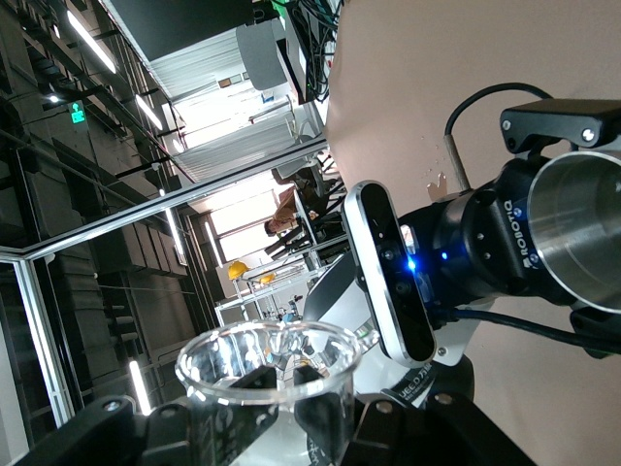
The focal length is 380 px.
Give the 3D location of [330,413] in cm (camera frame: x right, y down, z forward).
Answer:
(0.5, 5.2, 10.9)

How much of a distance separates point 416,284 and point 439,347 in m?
0.071

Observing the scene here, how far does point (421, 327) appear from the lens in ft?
0.676

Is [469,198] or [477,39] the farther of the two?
[477,39]

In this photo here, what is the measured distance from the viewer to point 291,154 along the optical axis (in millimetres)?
1354

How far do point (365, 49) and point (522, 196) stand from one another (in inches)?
25.75

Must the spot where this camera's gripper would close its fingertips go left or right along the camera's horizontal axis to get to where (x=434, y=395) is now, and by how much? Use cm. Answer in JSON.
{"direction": "right", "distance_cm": 4.6}

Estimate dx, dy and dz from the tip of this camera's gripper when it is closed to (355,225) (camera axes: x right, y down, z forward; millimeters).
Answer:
(36, -65, 54)

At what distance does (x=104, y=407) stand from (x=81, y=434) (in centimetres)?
1.1

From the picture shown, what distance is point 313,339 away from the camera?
0.471 feet

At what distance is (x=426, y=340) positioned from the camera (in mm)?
204

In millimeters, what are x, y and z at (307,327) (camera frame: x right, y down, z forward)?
(-2, 36, 147)

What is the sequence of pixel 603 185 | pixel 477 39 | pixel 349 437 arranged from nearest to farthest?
1. pixel 349 437
2. pixel 603 185
3. pixel 477 39

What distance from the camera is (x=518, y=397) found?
0.637 metres

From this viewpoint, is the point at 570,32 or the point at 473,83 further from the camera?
the point at 473,83

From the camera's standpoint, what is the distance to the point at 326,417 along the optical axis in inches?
4.21

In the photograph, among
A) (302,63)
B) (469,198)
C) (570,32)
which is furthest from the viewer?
(302,63)

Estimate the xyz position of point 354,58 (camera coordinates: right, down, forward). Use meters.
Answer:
(0.090, -0.376, 0.799)

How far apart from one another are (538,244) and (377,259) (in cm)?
7.6

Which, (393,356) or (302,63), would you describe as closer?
(393,356)

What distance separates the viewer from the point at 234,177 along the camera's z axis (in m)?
1.348

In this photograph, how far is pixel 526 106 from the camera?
0.172 meters

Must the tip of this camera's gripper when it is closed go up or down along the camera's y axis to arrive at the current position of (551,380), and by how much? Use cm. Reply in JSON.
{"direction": "down", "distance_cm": 14.3}

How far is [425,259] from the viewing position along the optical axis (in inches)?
8.42

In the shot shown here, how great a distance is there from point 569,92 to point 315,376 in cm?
34.4

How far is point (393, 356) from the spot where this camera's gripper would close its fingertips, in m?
0.073
